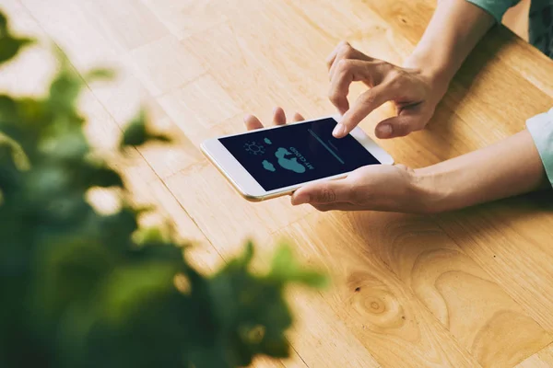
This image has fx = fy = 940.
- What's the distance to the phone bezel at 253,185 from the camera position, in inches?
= 30
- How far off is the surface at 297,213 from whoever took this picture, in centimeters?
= 80
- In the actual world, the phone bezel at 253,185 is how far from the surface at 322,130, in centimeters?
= 10
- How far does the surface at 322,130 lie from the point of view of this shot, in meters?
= 0.83
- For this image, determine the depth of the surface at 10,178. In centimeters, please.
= 44
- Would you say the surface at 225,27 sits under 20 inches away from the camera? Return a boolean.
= False
